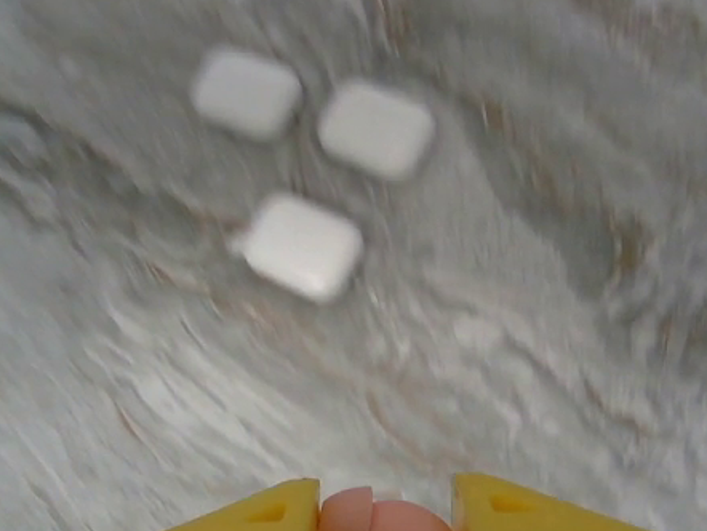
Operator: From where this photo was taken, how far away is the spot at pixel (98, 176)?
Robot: 37.9 centimetres.
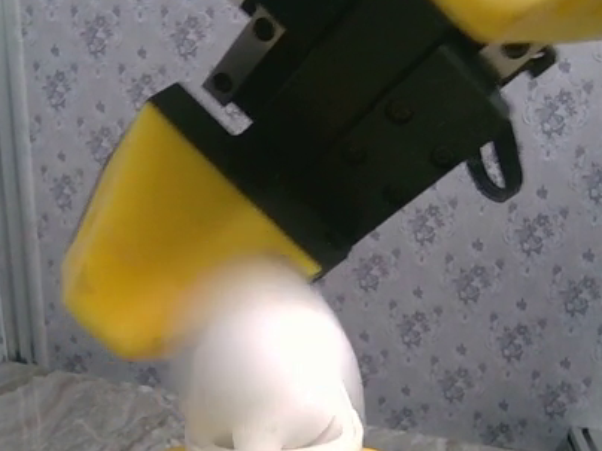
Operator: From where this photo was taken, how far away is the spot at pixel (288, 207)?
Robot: 15.4 centimetres.
